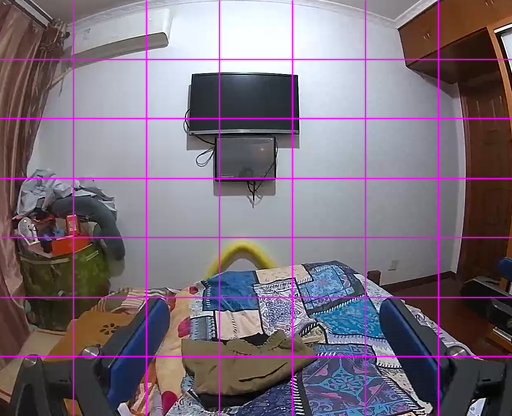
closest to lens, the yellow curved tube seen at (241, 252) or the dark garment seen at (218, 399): dark garment
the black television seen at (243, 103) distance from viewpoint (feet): 5.2
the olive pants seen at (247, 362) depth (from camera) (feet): 1.7
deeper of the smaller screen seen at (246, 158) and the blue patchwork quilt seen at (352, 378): smaller screen
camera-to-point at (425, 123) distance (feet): 6.0
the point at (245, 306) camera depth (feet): 2.8
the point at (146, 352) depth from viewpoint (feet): 0.3
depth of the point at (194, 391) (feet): 1.4
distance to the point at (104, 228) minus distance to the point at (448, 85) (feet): -1.1
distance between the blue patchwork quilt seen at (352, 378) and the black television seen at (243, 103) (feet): 5.3
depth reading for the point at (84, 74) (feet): 4.9
